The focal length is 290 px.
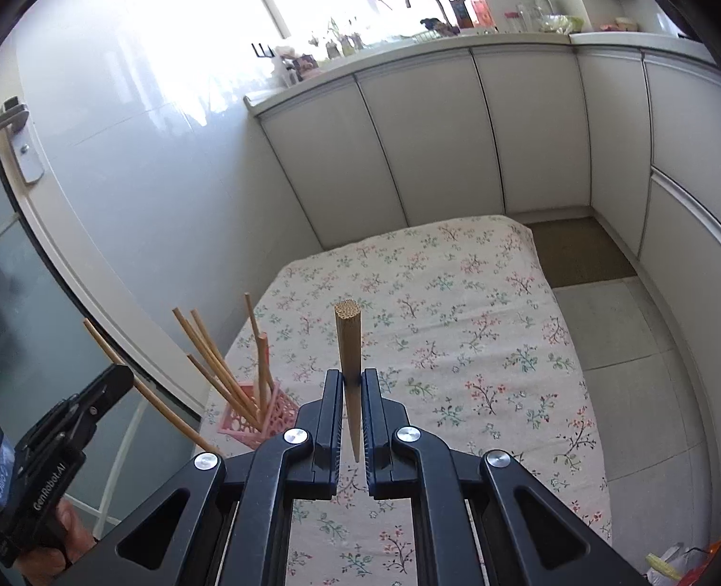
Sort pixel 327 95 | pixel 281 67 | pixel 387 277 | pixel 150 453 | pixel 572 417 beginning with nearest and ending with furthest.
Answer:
pixel 572 417, pixel 150 453, pixel 387 277, pixel 327 95, pixel 281 67

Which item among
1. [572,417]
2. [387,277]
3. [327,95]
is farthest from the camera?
[327,95]

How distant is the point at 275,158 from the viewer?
40.66 inches

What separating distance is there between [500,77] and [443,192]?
0.505 m

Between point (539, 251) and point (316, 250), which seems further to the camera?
point (316, 250)

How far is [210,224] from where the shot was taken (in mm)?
711

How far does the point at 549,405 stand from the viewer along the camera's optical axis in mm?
286

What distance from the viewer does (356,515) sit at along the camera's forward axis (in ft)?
0.893

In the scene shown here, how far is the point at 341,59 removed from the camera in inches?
45.91

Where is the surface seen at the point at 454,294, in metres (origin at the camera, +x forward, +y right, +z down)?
(0.491, 0.165, 0.002)

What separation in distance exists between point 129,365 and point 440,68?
1132 millimetres

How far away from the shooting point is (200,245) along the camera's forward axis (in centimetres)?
67.2

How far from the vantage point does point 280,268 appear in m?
1.002

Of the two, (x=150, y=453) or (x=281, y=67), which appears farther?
(x=281, y=67)

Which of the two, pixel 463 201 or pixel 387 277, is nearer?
pixel 387 277

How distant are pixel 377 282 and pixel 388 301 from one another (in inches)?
2.63

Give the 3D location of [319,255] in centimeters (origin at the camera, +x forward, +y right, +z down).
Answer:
(74.5, -10.6, -9.8)

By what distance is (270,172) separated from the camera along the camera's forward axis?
39.34 inches

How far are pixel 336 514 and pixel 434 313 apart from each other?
0.344 m

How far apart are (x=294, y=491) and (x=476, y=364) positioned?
36.2 cm

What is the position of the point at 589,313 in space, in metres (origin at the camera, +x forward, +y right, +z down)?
(0.676, 0.692, 0.053)

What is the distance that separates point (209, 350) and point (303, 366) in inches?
7.48

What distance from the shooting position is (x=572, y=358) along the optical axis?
0.318m
